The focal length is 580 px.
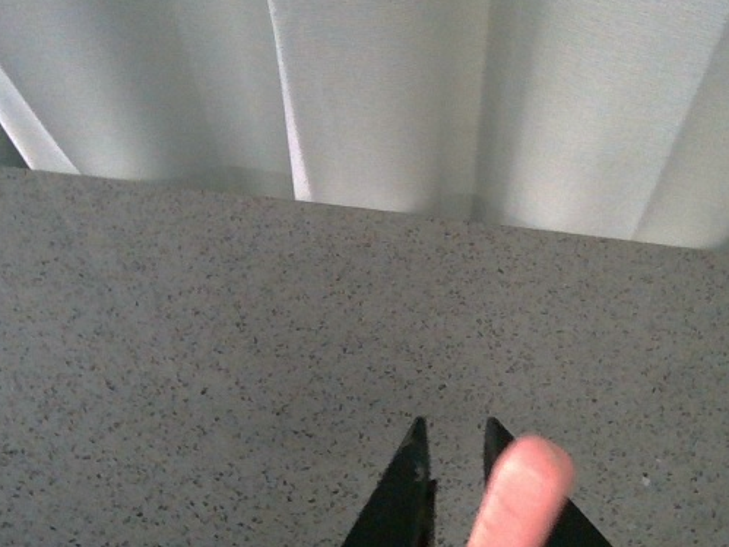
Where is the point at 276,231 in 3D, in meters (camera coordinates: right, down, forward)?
(-0.056, -0.027, 0.383)

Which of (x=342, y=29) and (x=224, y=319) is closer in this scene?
(x=342, y=29)

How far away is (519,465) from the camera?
6.7 centimetres

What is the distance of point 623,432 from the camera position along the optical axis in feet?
0.922

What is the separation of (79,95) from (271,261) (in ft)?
0.514

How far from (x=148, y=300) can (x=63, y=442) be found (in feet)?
0.303

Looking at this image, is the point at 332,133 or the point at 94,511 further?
the point at 332,133

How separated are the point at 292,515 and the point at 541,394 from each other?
13.8 centimetres

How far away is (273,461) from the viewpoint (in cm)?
28.2

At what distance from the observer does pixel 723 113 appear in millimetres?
283

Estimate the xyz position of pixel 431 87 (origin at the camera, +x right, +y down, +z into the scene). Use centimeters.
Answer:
(3.8, -10.3, 32.5)

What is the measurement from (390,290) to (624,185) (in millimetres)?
147

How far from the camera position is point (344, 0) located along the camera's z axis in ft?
0.920

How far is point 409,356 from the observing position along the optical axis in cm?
31.7

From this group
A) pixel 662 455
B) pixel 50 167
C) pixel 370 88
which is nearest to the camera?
pixel 662 455

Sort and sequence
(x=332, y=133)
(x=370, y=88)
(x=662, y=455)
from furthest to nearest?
1. (x=332, y=133)
2. (x=370, y=88)
3. (x=662, y=455)

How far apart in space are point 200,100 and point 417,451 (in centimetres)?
36.3

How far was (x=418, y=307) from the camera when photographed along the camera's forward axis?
337 millimetres

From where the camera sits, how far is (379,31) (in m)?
0.293

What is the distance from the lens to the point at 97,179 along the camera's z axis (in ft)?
1.397

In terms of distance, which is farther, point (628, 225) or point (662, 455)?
point (628, 225)

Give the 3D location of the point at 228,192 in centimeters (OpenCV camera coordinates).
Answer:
(-10.2, -6.1, 45.0)

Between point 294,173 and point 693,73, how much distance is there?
239 mm
